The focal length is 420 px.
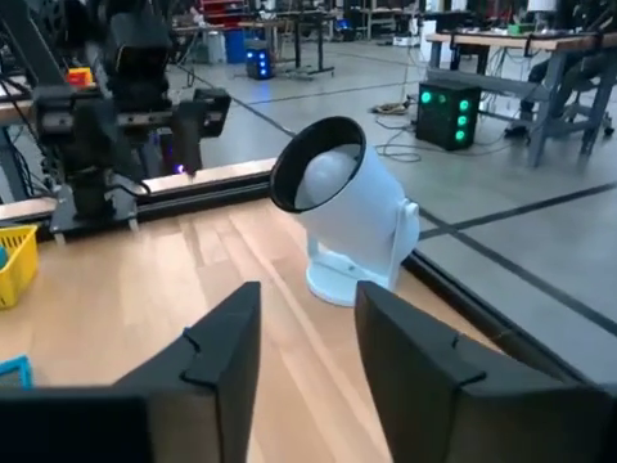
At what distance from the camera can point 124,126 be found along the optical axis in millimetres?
373

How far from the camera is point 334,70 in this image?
19.531 feet

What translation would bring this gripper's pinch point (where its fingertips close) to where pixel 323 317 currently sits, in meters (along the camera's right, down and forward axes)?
(0.014, 0.072, 0.335)

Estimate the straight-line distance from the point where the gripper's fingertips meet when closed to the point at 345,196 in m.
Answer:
0.265

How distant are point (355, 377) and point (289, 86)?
17.843 feet

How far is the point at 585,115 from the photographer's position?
10.864 ft

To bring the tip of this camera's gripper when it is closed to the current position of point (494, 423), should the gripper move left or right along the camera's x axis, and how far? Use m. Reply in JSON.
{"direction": "right", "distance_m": 0.021}

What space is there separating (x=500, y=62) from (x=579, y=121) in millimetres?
807

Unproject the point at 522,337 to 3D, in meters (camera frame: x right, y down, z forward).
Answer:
(0.194, 0.097, 0.395)

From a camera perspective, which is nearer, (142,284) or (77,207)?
(142,284)

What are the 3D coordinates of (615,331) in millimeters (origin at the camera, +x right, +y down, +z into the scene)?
(1145, 374, 1652)

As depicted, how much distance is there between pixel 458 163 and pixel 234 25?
4048 millimetres

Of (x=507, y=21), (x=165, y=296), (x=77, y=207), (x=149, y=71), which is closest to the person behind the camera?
(x=149, y=71)

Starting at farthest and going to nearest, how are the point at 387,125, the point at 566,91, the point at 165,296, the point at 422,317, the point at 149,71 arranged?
the point at 387,125
the point at 566,91
the point at 165,296
the point at 149,71
the point at 422,317

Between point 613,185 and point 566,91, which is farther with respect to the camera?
point 566,91

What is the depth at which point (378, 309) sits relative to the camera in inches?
3.51

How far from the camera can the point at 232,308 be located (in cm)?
8.6

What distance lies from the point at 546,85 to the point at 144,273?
3316 millimetres

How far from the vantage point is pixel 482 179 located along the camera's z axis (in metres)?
2.991

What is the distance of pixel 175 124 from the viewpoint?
0.400m

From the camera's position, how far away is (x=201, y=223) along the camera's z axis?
638 mm

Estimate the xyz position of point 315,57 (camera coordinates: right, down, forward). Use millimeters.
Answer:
(100, -2695, 6446)

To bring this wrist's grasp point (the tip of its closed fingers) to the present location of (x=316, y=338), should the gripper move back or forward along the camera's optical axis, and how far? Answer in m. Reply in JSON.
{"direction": "forward", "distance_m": 0.306}

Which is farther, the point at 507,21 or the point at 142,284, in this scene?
the point at 507,21

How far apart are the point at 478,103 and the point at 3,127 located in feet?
10.699

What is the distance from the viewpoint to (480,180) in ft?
9.742

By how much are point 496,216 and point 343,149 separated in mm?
2301
